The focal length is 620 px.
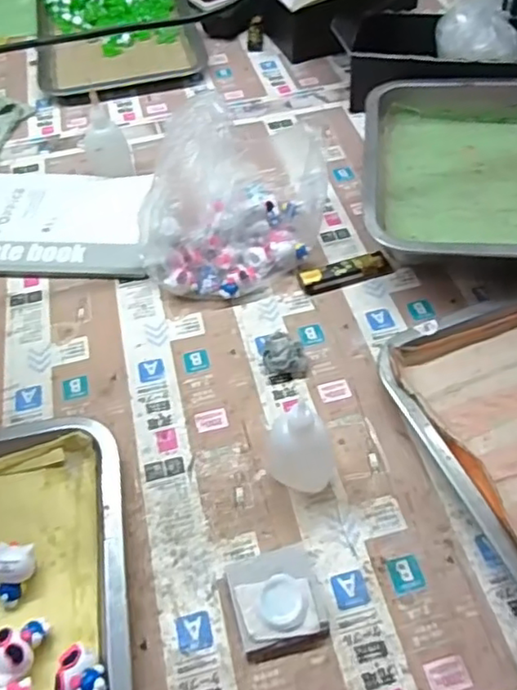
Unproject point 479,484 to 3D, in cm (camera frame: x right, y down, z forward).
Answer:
(14.0, 8.7, 40.5)

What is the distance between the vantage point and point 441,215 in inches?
21.73

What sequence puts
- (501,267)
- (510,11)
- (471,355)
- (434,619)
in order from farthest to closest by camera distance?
(510,11) > (501,267) > (471,355) > (434,619)

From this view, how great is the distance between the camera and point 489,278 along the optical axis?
52.7 cm

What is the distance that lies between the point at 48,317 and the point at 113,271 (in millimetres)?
67

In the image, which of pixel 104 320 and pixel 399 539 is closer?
pixel 399 539

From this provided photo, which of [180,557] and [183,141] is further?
[183,141]

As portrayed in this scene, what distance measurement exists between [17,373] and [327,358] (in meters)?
0.242

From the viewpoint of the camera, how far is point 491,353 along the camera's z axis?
19.07 inches

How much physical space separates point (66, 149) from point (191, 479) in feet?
1.348

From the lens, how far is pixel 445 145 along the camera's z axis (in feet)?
2.033

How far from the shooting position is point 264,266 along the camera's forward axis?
20.63 inches

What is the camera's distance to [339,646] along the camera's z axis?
369 mm

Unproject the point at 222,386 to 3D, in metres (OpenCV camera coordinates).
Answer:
(-0.027, 0.030, 0.473)

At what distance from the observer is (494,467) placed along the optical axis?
1.405 feet

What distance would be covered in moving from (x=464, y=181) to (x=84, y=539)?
0.456 meters

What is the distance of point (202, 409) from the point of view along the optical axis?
18.19 inches

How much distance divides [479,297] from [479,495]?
0.185 m

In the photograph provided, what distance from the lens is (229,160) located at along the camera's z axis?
20.82 inches

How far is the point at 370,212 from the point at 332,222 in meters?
0.078

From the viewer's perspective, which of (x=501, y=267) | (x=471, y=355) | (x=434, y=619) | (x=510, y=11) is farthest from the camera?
(x=510, y=11)

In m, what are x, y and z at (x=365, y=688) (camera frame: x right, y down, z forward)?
(0.058, 0.185, 0.358)

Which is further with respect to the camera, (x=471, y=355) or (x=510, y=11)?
(x=510, y=11)
